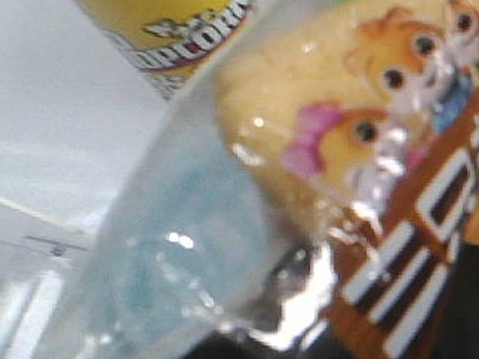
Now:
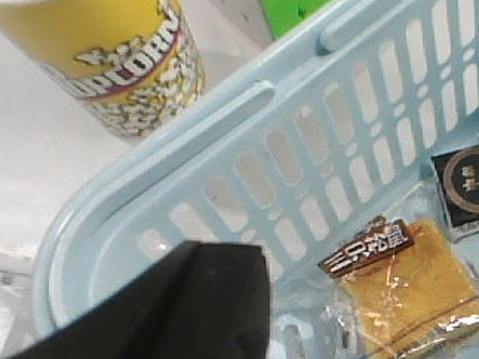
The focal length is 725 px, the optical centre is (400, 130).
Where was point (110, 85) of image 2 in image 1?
[176, 58]
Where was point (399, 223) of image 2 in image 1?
hidden
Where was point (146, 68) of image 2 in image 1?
[214, 43]
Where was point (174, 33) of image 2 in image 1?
[244, 8]
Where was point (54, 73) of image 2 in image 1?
[123, 45]
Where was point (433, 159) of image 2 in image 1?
out of view
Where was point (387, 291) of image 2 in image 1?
hidden
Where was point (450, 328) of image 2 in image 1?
out of view
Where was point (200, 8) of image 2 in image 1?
out of view
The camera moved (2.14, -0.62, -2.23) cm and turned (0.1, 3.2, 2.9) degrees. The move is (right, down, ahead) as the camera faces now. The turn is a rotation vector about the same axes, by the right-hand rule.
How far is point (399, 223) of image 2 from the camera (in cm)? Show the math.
In image 1: hidden, so can't triangulate
Estimated depth: about 44.3 cm
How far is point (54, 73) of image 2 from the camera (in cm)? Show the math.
In image 1: (123, 45)
Lens distortion: small
Corrected for the turn = (123, 45) rotated by (-0.1, -3.2, -2.9) degrees = (72, 60)
Parallax in x = 72 - 54 = 18 px
Pixels from centre = 72 - 400 = -328 px
Depth = (focal length * move right - pixels from centre * move ahead) / parallax = (725 * 2.14 - (-328) * (-2.23)) / 18 = (1551.5 - 731.44) / 18 = 820.06 / 18 = 45.6 cm
